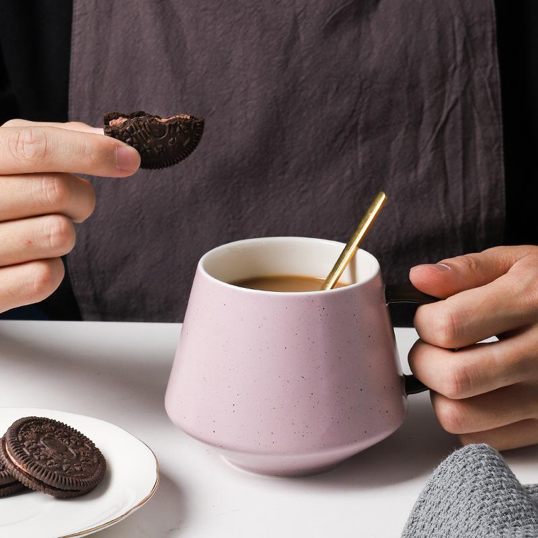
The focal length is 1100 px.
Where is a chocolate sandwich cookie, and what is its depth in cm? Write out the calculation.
Position in the image: (157, 136)
Edge pixels: (104, 128), (198, 142)
Apparent size = sqrt((198 - 104)**2 + (142 - 128)**2) = 95 px
Physical size ~ 4.5 cm
Distance from the camera = focal length * physical size / apparent size = 1100 * 4.5 / 95 = 52.1 cm
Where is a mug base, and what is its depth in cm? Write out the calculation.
Position in the image: (282, 469)
Edge pixels: (223, 460), (347, 458)
Apparent size = sqrt((347 - 223)**2 + (460 - 458)**2) = 124 px
Physical size ~ 5.3 cm
Distance from the camera = focal length * physical size / apparent size = 1100 * 5.3 / 124 = 47.0 cm
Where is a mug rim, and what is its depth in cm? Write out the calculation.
Position in the image: (284, 293)
Edge pixels: (198, 262), (380, 270)
Apparent size = sqrt((380 - 198)**2 + (270 - 262)**2) = 182 px
Physical size ~ 8.0 cm
Distance from the camera = focal length * physical size / apparent size = 1100 * 8.0 / 182 = 48.4 cm
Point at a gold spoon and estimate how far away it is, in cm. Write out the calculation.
Position in the image: (354, 241)
Edge pixels: (325, 289), (384, 193)
Apparent size = sqrt((384 - 325)**2 + (289 - 193)**2) = 113 px
Physical size ~ 5.1 cm
Distance from the camera = focal length * physical size / apparent size = 1100 * 5.1 / 113 = 49.6 cm
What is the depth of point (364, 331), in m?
0.458
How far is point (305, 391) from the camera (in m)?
0.447
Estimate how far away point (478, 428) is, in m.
0.481
